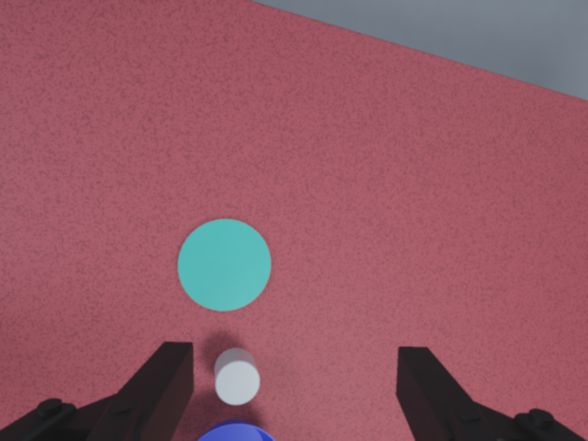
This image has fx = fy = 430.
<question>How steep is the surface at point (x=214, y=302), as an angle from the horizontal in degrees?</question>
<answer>0</answer>
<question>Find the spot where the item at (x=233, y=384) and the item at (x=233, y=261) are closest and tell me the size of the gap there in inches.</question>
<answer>1.7</answer>
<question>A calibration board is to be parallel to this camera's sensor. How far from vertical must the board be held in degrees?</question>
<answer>78</answer>
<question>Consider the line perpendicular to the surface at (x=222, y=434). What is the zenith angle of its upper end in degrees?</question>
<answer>0</answer>
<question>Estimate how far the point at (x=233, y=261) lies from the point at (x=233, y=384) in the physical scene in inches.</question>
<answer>5.0</answer>
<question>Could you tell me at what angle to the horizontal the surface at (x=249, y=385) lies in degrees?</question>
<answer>0</answer>
